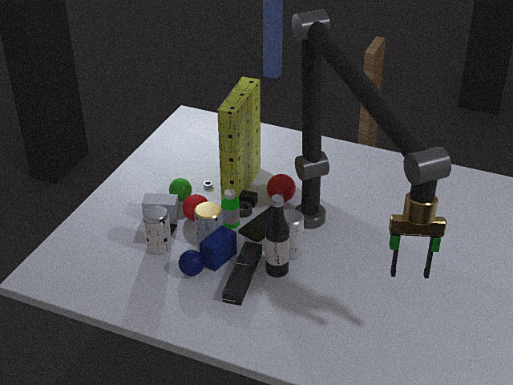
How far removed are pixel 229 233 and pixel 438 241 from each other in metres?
0.598

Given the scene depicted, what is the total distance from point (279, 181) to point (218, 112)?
27.6 cm

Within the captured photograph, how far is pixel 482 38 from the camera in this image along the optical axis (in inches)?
162.71

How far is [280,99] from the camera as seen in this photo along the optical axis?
4493mm

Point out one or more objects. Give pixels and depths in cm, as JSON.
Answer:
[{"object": "box", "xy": [242, 273], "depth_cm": 201.0}, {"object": "ball", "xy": [191, 262], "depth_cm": 201.2}]

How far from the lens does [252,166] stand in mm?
2362

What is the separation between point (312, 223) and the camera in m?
2.190

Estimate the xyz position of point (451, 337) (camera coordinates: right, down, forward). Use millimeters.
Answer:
(457, 339, 1875)

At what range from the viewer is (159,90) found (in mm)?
4596

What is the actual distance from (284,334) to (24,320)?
1.576 meters

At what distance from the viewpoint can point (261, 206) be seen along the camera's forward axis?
90.18 inches

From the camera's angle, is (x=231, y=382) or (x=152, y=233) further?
(x=231, y=382)

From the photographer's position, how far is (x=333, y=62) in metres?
1.822

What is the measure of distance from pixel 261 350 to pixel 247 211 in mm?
503

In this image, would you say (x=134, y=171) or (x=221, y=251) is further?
(x=134, y=171)

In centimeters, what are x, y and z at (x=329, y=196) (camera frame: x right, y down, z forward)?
(21.1, 1.0, 232.8)

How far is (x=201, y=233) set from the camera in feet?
6.912

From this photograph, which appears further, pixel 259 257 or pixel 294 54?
pixel 294 54
